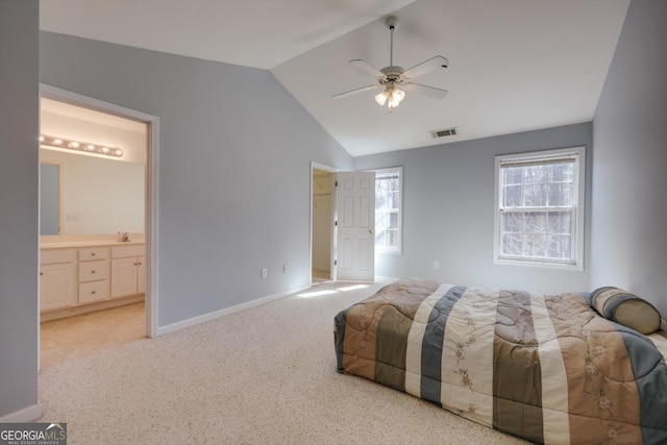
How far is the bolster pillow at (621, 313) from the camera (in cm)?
164.6
